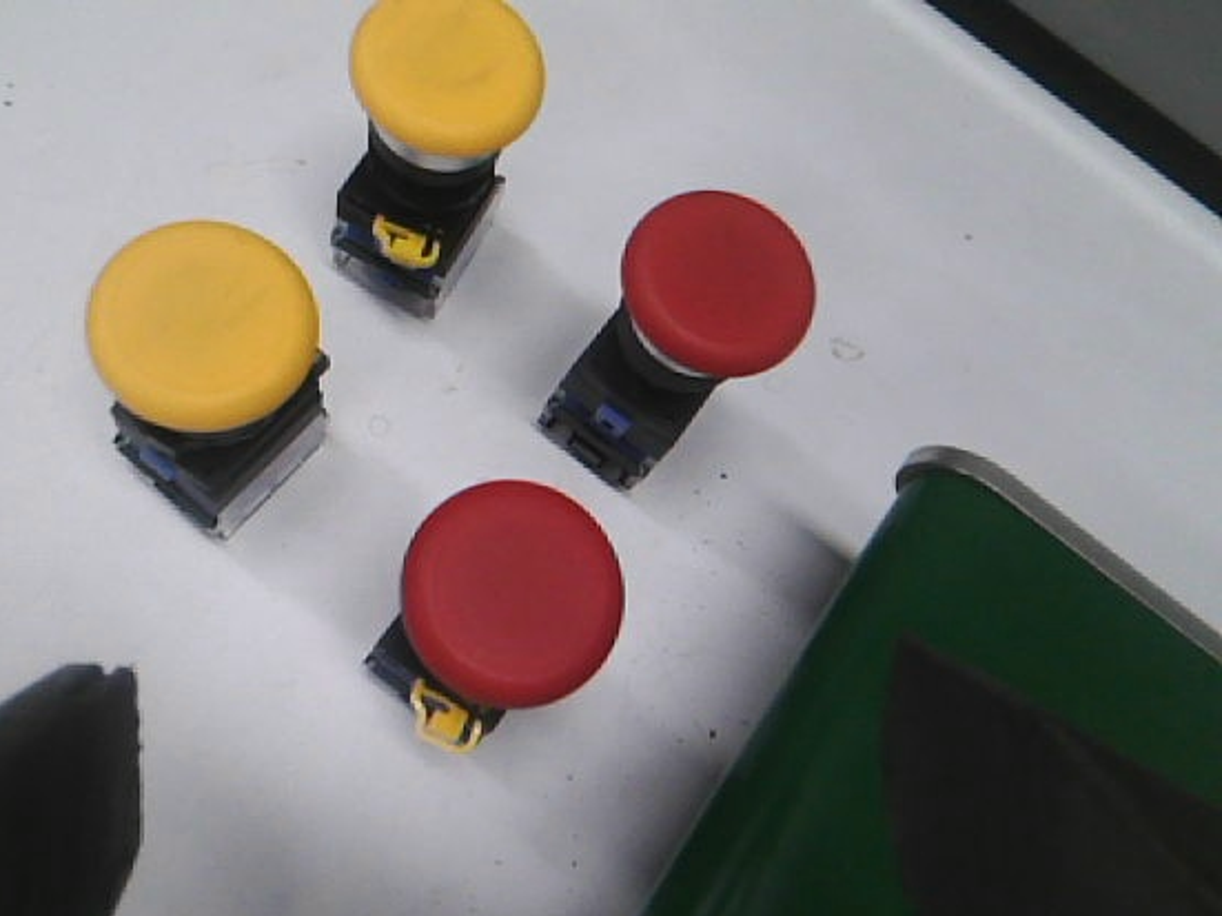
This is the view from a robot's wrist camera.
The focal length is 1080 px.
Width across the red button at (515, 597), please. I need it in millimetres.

Best guess: 37 millimetres.

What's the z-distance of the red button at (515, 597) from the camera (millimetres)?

Approximately 180 millimetres.

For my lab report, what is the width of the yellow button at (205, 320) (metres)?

Approximately 0.037 metres.

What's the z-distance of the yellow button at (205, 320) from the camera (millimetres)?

It's about 185 millimetres away.

